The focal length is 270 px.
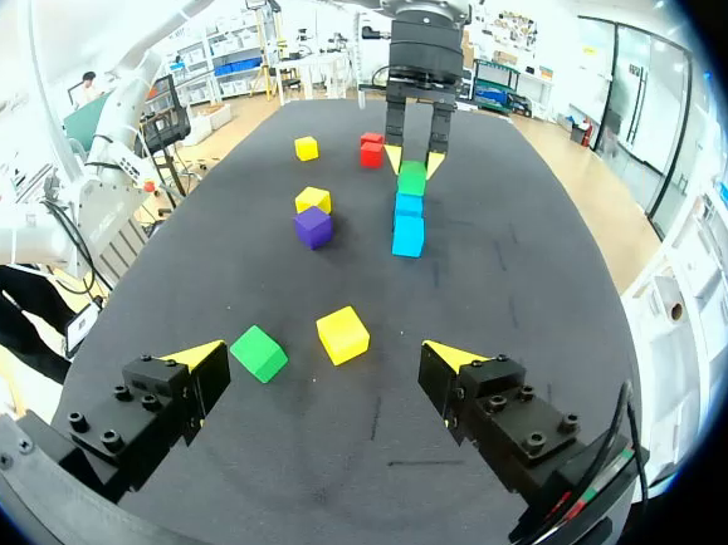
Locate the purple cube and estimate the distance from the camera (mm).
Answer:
(313, 226), 263 mm

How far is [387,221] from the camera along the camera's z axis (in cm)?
31.6

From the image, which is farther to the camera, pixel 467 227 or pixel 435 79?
pixel 467 227

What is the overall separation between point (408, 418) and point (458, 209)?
0.27m

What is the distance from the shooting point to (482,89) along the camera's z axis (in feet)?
10.02

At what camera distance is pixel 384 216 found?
0.32 meters

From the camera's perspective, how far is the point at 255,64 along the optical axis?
310.6 cm

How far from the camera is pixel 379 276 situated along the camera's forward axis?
26.4cm

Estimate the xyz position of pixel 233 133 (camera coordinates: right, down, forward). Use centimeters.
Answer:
(-142.2, -153.7, 239.2)

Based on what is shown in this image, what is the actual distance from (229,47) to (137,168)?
4.61 m

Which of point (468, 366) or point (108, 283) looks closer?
point (468, 366)

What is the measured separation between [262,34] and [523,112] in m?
4.39

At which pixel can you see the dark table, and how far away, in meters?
[540, 286], 0.257 meters

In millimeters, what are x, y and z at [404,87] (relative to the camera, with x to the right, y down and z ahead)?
(48, -191, 226)

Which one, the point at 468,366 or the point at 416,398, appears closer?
the point at 468,366

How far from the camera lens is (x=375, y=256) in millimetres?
281

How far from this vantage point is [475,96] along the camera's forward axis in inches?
123.29

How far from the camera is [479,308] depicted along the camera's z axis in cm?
24.2

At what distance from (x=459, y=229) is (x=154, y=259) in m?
0.40
